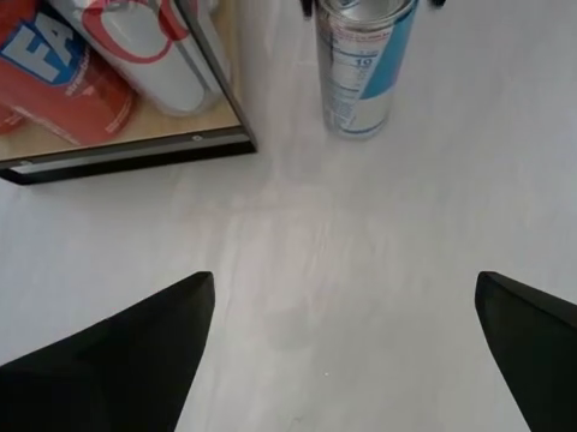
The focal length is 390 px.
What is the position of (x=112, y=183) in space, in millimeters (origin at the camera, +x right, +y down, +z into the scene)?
(-142, -27, 320)

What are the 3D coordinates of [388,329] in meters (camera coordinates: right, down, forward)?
(0.072, 0.081, 0.273)

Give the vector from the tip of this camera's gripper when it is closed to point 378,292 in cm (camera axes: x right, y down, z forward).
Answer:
(5.0, 3.5, 17.0)

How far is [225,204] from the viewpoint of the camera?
306 millimetres

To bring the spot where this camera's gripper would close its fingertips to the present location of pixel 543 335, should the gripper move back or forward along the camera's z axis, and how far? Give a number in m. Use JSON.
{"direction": "back", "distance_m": 0.033}

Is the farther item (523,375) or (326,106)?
(326,106)

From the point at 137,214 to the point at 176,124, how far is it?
3.34 inches

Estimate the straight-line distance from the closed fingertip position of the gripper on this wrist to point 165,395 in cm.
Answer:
5.2

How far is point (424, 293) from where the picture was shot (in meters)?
0.28

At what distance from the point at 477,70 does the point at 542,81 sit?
0.05m

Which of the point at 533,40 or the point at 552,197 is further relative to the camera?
the point at 533,40

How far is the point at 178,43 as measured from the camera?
8.03 inches

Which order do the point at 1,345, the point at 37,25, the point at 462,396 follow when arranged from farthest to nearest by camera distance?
1. the point at 1,345
2. the point at 462,396
3. the point at 37,25

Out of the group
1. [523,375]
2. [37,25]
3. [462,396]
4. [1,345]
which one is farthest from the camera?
[1,345]

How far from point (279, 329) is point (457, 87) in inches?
9.23

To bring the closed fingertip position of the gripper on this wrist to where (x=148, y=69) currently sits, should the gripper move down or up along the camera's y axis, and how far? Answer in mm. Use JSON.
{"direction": "up", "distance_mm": 99}

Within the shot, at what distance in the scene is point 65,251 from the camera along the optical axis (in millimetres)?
312

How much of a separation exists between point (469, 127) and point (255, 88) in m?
0.17

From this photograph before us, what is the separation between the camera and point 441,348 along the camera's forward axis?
0.27 metres

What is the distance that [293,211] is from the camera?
11.76 inches

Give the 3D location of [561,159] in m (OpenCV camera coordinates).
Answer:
(0.207, -0.043, 0.284)

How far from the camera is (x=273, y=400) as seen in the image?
0.27 meters

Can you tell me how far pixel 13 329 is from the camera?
0.30m

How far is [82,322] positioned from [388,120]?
0.28 metres

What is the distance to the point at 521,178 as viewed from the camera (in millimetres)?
284

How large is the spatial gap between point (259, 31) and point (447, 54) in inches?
6.25
